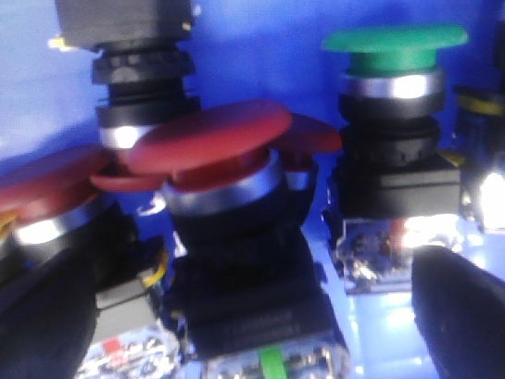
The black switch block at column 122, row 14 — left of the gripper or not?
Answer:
yes
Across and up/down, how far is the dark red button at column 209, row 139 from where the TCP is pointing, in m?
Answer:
0.01 metres left, then 0.05 metres up
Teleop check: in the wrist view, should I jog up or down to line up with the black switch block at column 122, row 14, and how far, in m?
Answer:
0.07 metres up
